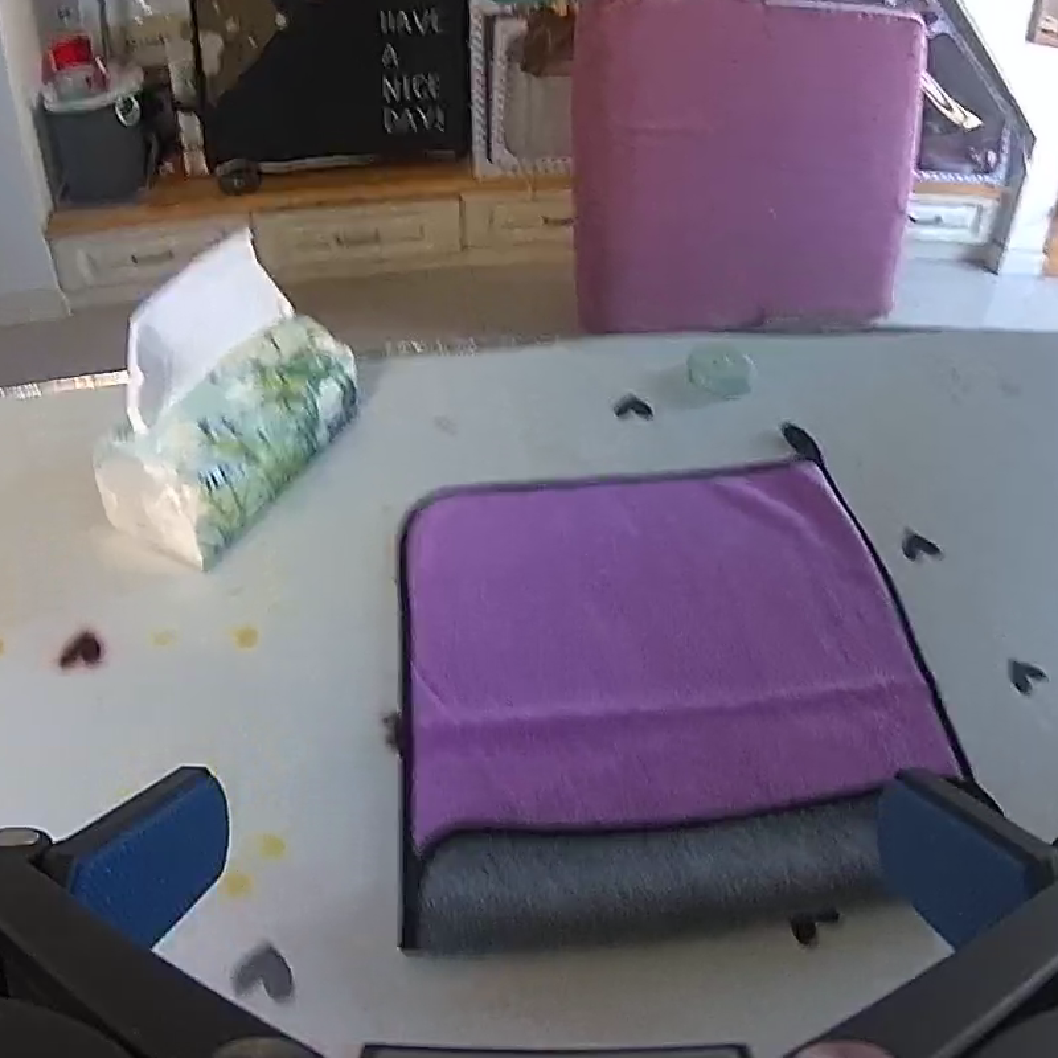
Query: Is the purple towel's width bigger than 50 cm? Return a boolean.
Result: false
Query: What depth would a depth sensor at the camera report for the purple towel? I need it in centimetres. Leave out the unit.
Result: 54
